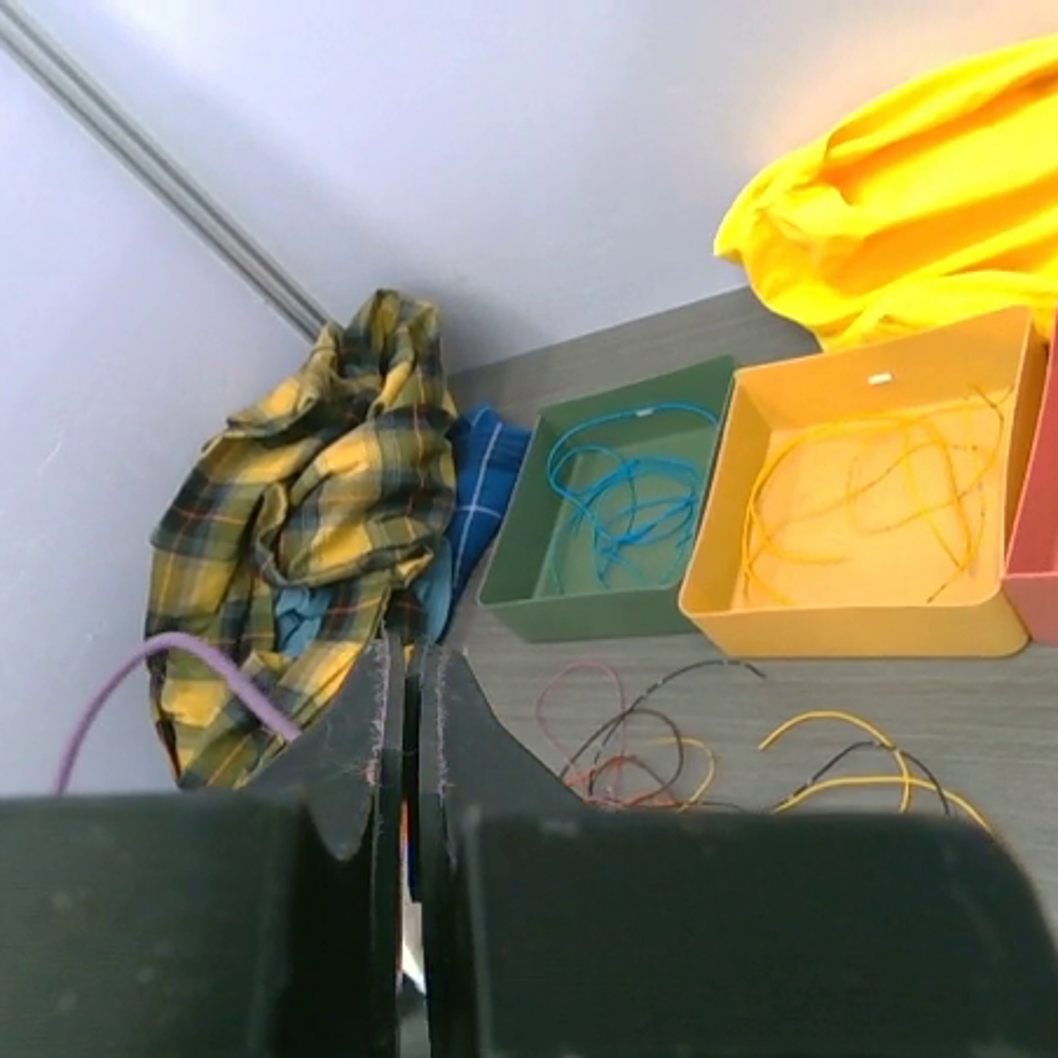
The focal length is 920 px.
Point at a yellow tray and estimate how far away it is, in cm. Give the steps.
Pixel: (871, 462)
Edges: (712, 483), (1019, 483)
Size in pixels = 1019 - 712 = 307 px
Real size: about 18.6 cm
Depth = focal length * real size / size in pixels = 920 * 18.6 / 307 = 55.7 cm
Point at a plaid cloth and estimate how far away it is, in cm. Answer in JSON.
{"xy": [321, 490], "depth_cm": 79.3}
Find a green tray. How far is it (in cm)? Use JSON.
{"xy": [544, 572], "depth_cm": 75.7}
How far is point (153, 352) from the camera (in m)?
0.932
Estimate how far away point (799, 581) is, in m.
0.592
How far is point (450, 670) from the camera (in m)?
0.128
